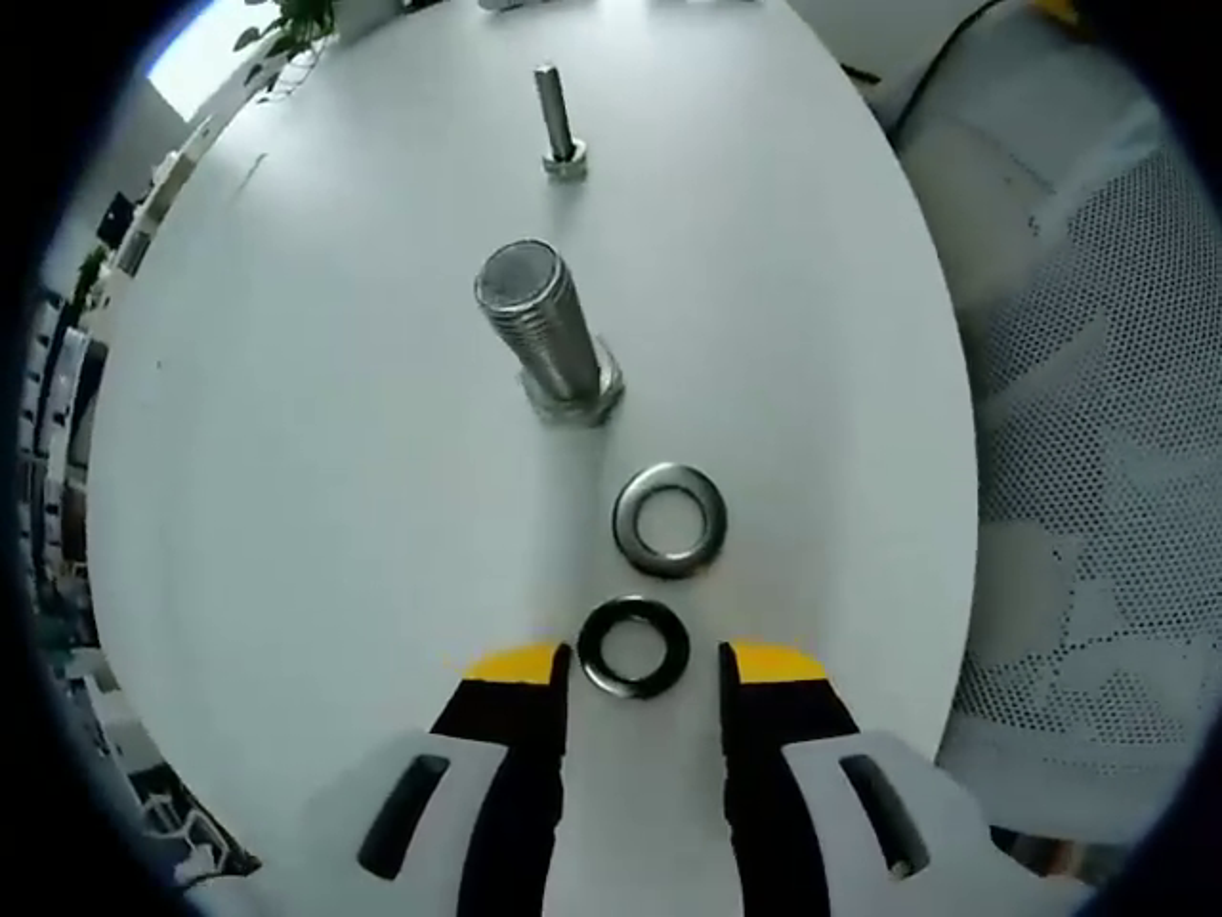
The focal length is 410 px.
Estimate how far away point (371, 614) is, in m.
0.129
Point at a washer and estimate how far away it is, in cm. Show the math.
Position in the image: (669, 476)
Edges: (670, 463), (670, 577)
Apparent span = 577 - 463 = 114 px
True span ≈ 3.8 cm
Distance = focal length × true span / apparent span = 410 × 3.8 / 114 = 13.7 cm
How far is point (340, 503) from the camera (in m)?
0.135
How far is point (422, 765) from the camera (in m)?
0.050
